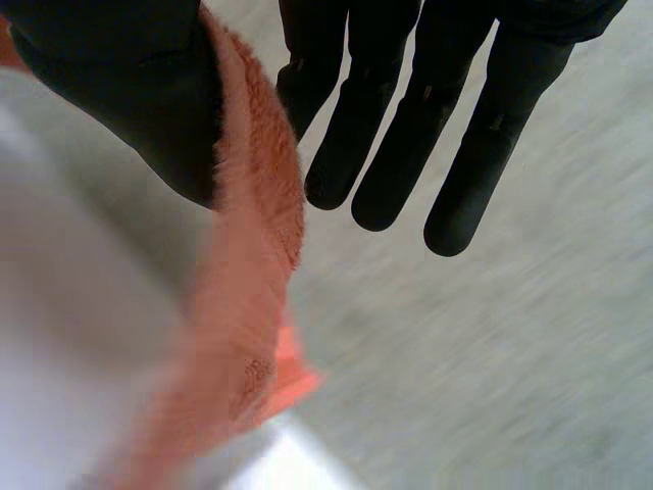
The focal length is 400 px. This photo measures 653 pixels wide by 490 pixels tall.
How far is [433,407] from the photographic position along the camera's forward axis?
19.61 inches

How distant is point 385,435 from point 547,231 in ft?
1.046

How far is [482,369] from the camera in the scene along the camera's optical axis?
48.6cm

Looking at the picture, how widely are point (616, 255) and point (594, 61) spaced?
8.55 inches

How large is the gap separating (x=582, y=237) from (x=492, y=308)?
12.9 cm

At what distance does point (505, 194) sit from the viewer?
0.463 metres

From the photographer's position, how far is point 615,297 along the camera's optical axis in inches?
18.07

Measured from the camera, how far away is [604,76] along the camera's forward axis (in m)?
0.436

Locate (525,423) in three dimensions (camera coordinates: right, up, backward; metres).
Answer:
(0.247, -0.221, -0.485)

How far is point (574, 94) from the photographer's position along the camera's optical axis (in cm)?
44.2

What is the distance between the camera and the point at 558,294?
46.7cm

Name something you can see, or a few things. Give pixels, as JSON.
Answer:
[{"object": "towel", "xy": [250, 256]}]

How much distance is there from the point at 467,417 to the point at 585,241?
0.251m

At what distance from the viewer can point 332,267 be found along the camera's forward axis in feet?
1.634

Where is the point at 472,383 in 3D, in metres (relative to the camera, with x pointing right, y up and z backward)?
(0.183, -0.173, -0.489)
